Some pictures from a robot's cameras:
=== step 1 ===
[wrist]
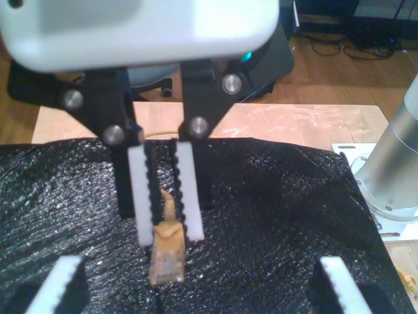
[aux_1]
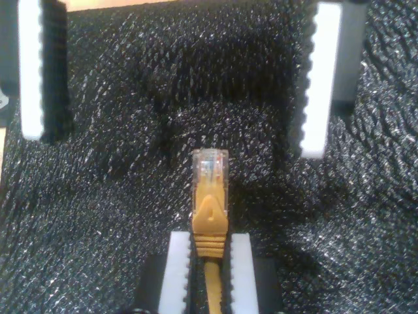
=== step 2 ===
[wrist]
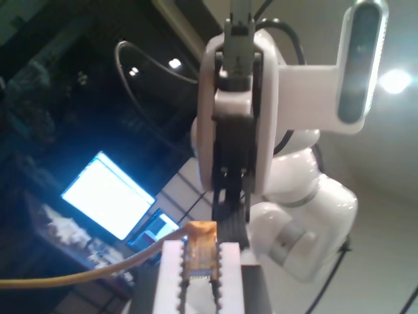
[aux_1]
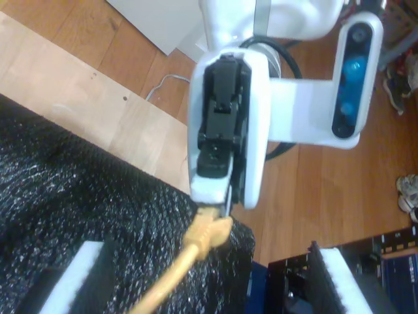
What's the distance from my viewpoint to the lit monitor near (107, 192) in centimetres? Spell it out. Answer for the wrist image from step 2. Two hundred sixteen centimetres
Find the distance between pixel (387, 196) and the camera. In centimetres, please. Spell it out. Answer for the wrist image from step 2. Three hundred forty-nine centimetres
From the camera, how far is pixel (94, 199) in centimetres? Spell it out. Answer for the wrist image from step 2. Two hundred thirteen centimetres
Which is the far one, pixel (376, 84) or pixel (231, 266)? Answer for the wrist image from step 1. Pixel (376, 84)
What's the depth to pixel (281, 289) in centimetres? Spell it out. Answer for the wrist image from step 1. Forty-one centimetres
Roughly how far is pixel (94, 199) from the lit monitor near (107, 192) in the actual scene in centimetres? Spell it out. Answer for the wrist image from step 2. Eight centimetres
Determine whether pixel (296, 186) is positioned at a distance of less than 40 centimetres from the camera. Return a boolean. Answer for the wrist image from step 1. False
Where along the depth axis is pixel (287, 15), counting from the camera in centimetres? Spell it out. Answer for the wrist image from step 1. One hundred sixty-five centimetres
